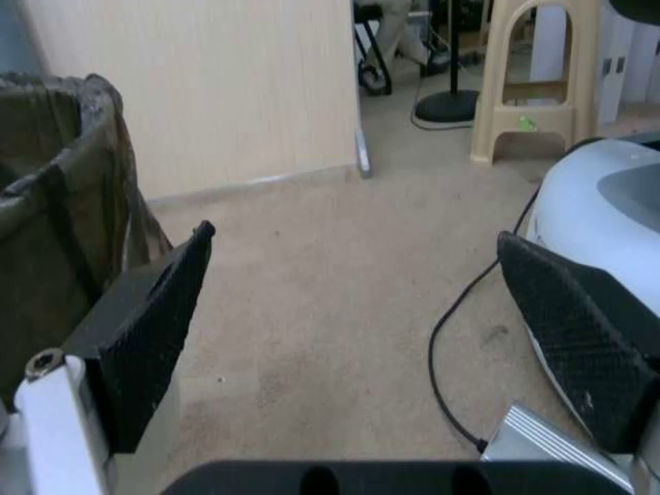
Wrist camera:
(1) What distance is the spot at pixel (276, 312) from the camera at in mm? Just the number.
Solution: 759
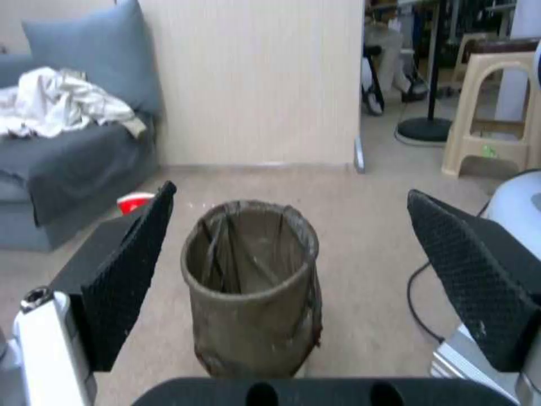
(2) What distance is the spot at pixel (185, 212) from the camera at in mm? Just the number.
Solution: 1218
